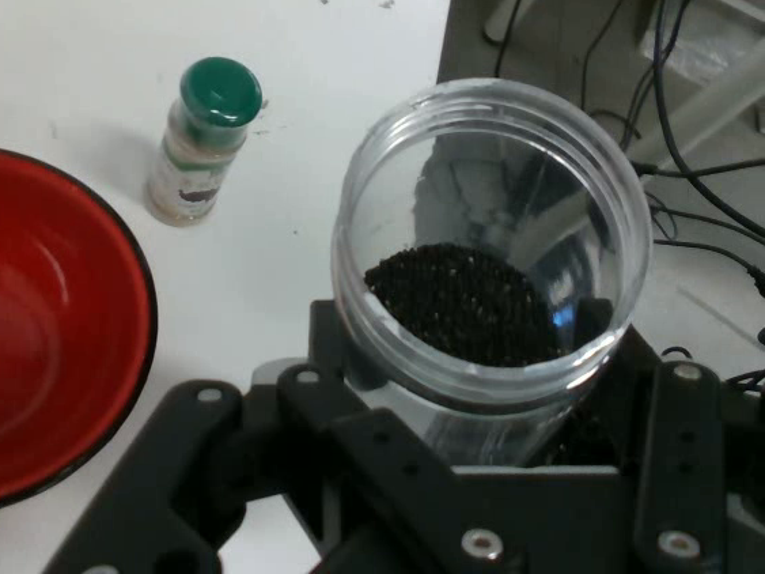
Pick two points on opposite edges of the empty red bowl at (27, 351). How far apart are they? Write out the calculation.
Real span ~ 14.4 cm
Edge pixels: (27, 158), (27, 497)
Span in the image = 497 - 158 = 339 px
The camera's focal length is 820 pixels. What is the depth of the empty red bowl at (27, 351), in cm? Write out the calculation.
Depth = focal length * real span / span in the image = 820 * 14.4 / 339 = 34.8 cm
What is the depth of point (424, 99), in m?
0.19
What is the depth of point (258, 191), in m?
0.47
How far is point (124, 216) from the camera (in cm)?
43.3
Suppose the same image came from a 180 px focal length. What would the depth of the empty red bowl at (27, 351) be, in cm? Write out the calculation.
Depth = focal length * real span / span in the image = 180 * 14.4 / 339 = 7.6 cm
